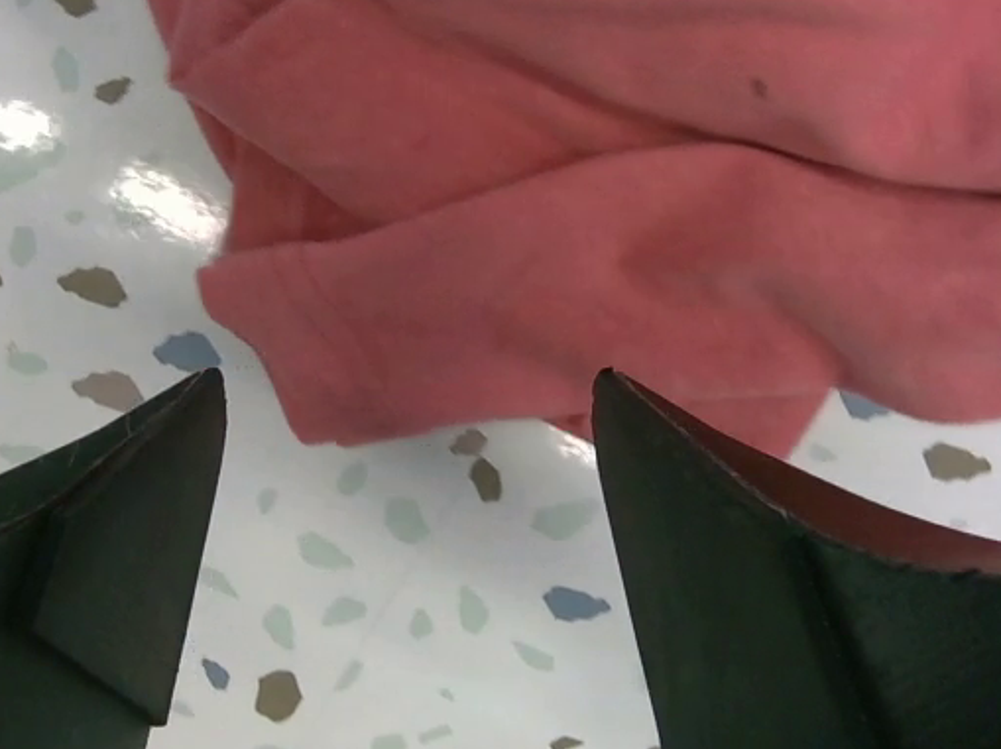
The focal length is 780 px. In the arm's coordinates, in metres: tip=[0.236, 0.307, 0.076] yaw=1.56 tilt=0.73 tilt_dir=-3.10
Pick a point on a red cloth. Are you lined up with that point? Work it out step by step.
Red cloth: at (655, 97)
Going straight down, the gripper lands at: (417, 349)
Error right in the image: about 0.050 m
Error up in the image: about 0.058 m
Image right, in the arm's axes = (cos(yaw), sin(yaw)) = (cos(1.56), sin(1.56)) = (0.011, 1.000)
Image up, in the arm's axes = (-sin(yaw), cos(yaw)) = (-1.000, 0.011)
Move = error right * image right + error up * image up = 0.050 * (0.011, 1.000) + 0.058 * (-1.000, 0.011) = (-0.057, 0.051) m
New position = tip + move = (0.236, 0.307) + (-0.057, 0.051) = (0.179, 0.358) m
Length of the move = sqrt((-0.057)^2 + 0.051^2) = 0.076 m
Lined up (within 0.02 m)? 0.076 >= 0.02, so no
